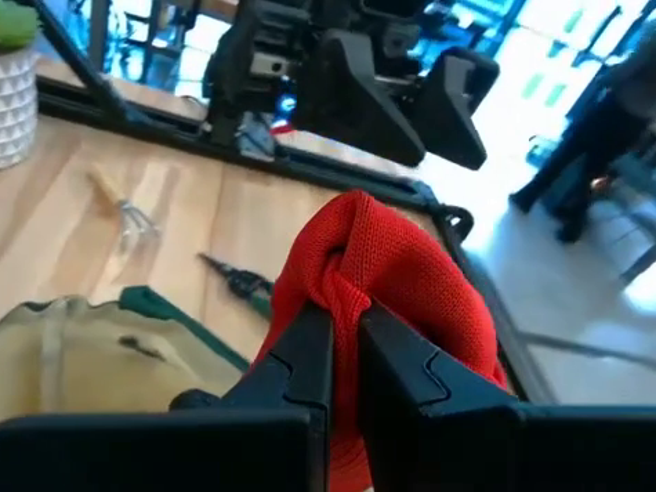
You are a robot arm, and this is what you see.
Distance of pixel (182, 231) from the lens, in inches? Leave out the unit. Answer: 20.1
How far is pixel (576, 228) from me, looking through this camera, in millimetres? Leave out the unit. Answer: 3310
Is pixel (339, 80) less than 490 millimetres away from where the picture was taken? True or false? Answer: true
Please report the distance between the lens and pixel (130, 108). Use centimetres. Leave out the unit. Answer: 62.5
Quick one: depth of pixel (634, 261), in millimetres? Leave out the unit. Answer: 3100
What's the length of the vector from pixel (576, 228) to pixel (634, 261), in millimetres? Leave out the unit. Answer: 413
